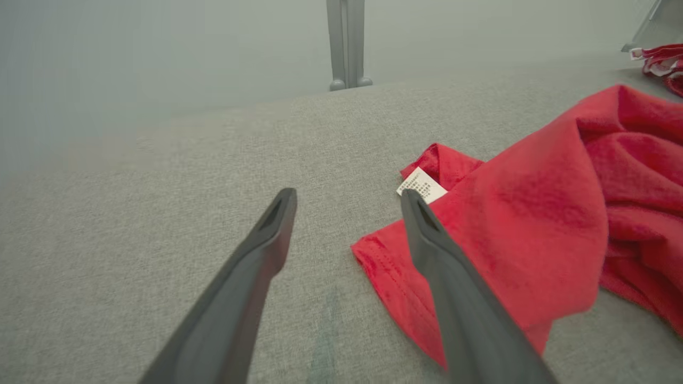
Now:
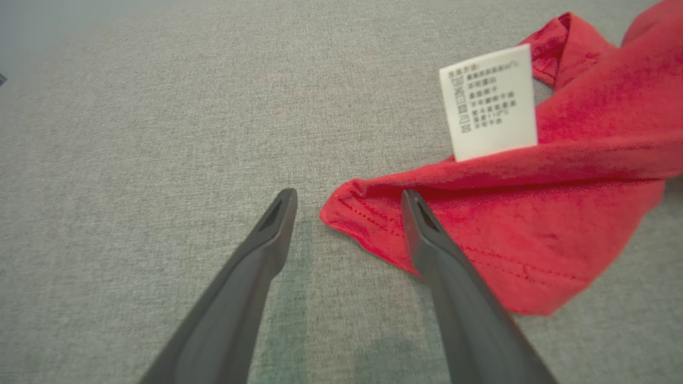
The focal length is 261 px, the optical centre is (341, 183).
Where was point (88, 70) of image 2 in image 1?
[49, 212]
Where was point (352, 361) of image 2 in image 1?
out of view
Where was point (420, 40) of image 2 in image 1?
[335, 166]
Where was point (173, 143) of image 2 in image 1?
[124, 289]
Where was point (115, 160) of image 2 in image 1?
[73, 311]
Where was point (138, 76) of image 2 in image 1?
[95, 219]
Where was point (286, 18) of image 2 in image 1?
[227, 151]
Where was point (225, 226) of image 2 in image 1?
hidden
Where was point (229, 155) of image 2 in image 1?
[173, 297]
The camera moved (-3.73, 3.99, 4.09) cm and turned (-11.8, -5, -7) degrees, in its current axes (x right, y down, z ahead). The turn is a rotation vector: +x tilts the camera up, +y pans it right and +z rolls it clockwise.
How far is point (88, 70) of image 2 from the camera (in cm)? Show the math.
In image 1: (49, 212)
Lens distortion: too large to triangulate
Depth ≈ 20.5 cm
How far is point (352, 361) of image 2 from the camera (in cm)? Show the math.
In image 1: out of view, so can't triangulate
Depth ≈ 9.4 cm
